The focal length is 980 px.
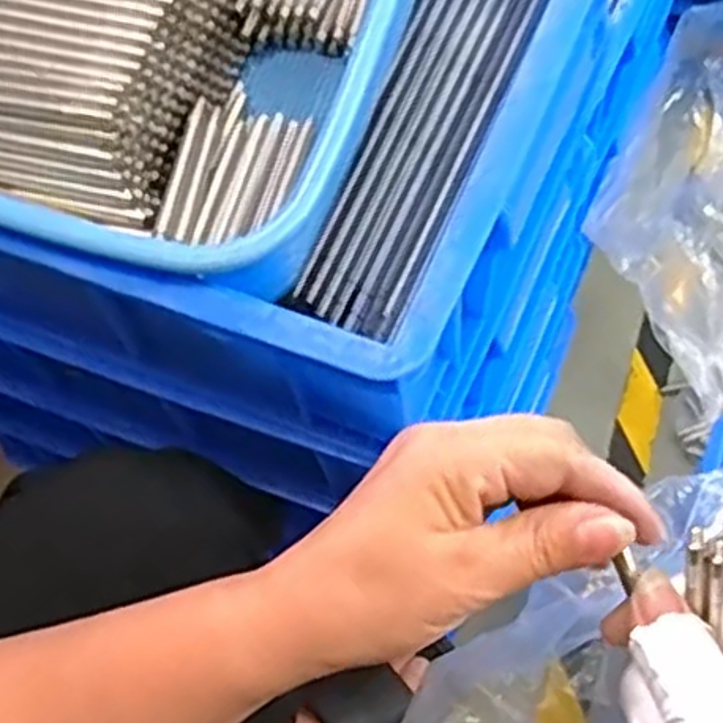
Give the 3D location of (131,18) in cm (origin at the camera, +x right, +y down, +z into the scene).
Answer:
(-9.6, -14.3, 47.7)

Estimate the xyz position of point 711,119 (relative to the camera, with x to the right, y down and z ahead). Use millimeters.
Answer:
(336, -223, 961)

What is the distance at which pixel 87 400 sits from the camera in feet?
2.06

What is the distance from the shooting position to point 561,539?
12.04 inches

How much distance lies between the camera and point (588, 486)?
1.021 ft

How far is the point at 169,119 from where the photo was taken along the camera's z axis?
0.49 m

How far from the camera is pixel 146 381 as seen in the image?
50.6cm

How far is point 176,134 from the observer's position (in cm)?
49.1

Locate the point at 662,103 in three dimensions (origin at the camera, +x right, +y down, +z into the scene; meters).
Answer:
(0.287, -0.235, 0.958)

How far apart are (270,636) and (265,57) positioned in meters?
0.33

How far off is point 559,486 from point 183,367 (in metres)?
0.25

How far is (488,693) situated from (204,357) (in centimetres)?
42.1

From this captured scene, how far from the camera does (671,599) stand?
302mm

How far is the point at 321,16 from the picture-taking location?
523mm

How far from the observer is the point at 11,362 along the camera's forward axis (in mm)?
611
